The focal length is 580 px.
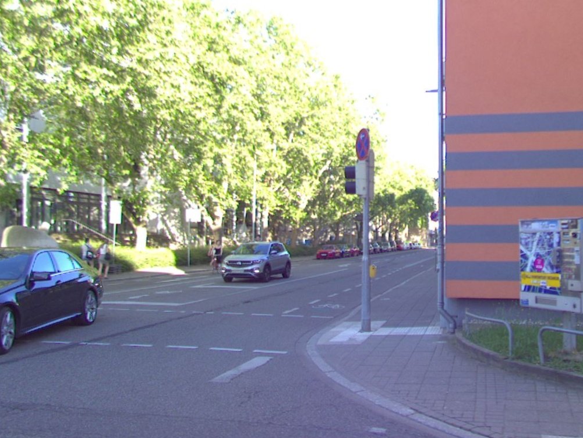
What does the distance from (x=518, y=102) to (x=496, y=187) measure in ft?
4.35

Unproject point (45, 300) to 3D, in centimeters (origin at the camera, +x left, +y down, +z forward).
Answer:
(386, 126, 992)

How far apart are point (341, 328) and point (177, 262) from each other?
26.7 m

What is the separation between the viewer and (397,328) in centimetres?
1076

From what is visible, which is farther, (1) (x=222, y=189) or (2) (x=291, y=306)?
(1) (x=222, y=189)

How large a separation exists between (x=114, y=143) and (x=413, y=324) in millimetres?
26792

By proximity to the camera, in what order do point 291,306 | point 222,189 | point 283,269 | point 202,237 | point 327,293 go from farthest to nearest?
point 202,237 > point 222,189 > point 283,269 > point 327,293 > point 291,306

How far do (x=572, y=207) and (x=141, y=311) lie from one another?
1019 centimetres

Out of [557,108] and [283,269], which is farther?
[283,269]

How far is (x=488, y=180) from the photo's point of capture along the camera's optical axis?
8742 mm

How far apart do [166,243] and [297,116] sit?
51.5 ft

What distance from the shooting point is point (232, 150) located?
1711 inches

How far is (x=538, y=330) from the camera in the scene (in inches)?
317

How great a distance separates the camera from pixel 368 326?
1127 centimetres

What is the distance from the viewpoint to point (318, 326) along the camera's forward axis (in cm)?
1154

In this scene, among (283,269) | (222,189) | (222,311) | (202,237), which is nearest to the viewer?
(222,311)

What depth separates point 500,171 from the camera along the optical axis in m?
8.68

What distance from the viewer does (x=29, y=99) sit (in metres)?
23.2

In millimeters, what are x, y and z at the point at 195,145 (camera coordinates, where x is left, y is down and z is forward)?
(6854, -5225, 44273)

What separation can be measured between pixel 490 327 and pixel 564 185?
94.1 inches

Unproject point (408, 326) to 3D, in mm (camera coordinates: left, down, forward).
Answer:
(-2241, 2007, 10878)

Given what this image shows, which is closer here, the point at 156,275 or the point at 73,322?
the point at 73,322

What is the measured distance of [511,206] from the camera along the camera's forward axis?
859 centimetres
